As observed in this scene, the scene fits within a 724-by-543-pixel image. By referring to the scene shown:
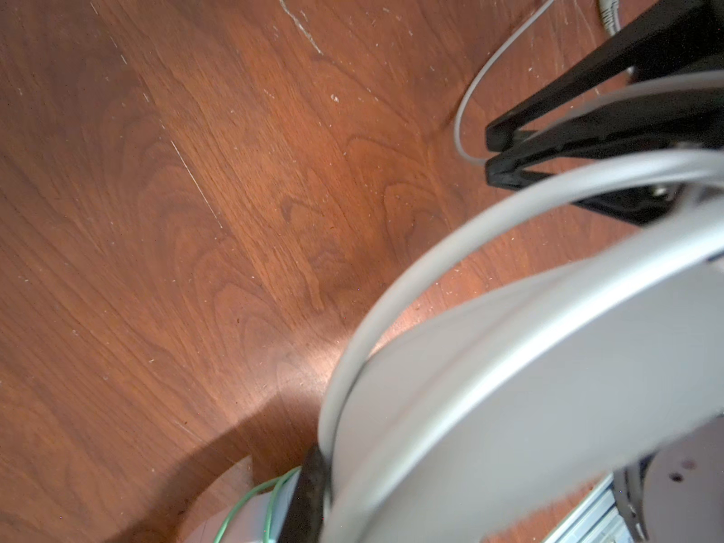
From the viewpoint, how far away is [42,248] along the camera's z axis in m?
0.150

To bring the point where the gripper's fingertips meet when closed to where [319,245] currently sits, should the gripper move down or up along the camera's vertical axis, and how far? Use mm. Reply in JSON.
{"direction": "up", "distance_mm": 70}

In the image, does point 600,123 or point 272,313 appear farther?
point 272,313

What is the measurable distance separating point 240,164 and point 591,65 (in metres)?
0.183

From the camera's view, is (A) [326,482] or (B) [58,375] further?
(B) [58,375]

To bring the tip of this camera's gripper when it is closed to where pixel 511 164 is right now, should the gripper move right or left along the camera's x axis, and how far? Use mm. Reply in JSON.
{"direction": "right", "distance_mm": 84}

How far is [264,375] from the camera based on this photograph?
207 mm

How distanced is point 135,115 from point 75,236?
71 mm

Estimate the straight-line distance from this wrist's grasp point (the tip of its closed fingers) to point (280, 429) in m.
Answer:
0.145

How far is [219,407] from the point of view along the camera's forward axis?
197mm

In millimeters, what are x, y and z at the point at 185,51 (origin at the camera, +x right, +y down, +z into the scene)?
(-101, -117, 169)

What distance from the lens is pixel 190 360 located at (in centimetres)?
18.7

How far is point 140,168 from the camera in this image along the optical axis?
0.165 meters

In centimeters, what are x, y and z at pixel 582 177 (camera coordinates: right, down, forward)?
(4.7, -1.9, 7.2)

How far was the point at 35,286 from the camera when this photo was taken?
0.494ft

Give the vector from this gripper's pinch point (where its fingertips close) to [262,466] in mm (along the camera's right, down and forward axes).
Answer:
(-63, 80, 122)

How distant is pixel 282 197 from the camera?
7.85 inches

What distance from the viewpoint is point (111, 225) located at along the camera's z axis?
16.2 centimetres

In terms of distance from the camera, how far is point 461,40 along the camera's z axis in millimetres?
240

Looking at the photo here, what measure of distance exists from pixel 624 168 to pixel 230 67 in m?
0.195

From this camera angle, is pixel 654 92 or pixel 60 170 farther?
pixel 60 170

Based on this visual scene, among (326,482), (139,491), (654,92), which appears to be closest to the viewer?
(326,482)

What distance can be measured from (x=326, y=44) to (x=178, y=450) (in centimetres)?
26.7

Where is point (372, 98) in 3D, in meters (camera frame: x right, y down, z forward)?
(0.006, -0.111, 0.217)

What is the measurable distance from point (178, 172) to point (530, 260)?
29.1 centimetres

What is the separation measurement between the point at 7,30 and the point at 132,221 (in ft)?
0.320

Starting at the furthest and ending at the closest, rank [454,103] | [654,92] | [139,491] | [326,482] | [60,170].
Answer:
[454,103], [139,491], [60,170], [654,92], [326,482]
